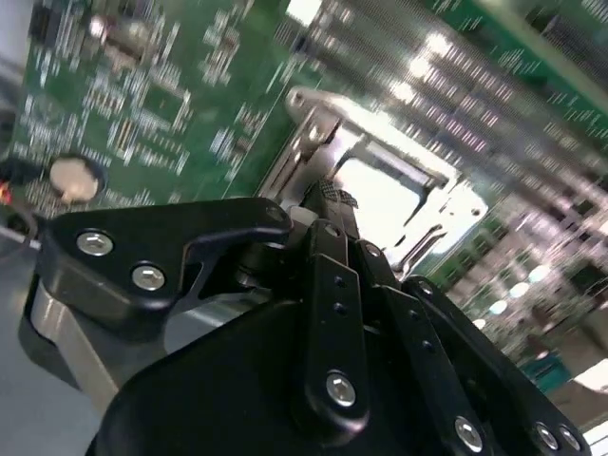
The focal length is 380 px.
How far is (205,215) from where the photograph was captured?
95 millimetres

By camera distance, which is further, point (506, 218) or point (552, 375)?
point (552, 375)

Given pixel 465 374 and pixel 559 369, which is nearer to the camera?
pixel 465 374

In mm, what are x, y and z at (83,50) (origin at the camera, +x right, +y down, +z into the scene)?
(-82, -66, 140)

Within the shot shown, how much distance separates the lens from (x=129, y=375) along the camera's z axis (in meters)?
0.063

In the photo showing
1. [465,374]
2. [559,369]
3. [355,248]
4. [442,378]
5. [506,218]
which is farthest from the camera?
[559,369]

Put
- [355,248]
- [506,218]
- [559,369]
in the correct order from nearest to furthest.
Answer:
1. [355,248]
2. [506,218]
3. [559,369]

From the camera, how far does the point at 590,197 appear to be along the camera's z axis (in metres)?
0.159

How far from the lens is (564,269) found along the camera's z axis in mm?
186

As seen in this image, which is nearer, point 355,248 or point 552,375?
point 355,248

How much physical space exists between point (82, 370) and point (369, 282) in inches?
2.80

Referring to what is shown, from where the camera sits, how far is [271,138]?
0.511 feet

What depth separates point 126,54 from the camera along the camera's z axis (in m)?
0.129

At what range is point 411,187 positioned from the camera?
0.522 ft

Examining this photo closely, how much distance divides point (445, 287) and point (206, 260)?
0.458ft

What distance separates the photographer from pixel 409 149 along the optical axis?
15.5 centimetres

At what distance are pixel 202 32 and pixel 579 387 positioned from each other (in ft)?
0.837

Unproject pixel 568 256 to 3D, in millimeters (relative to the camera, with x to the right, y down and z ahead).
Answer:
(130, 15, 182)

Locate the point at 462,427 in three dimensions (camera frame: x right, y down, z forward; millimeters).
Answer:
(28, 35, 65)

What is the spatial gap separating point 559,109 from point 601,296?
0.105 metres

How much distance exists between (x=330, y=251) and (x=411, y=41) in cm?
8.3

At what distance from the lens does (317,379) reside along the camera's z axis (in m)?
0.062
